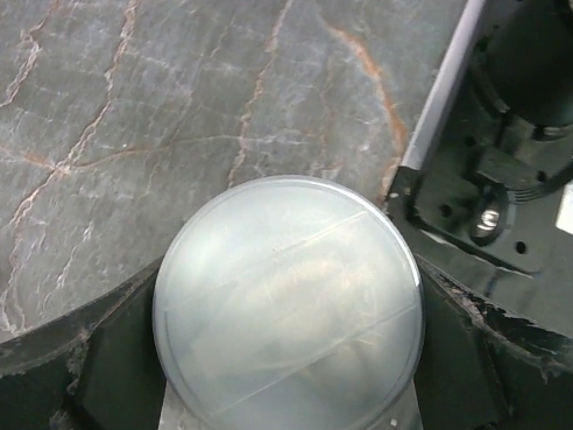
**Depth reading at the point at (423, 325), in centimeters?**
About 11.2cm.

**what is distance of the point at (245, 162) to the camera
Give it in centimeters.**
About 21.4cm.

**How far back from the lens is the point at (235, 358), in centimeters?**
About 10.6cm.

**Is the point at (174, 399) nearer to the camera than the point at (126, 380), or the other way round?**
The point at (126, 380).

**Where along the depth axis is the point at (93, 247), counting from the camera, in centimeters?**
About 19.5cm.

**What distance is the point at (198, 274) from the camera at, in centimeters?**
About 11.0cm.

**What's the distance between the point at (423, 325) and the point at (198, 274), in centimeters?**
About 5.7cm.

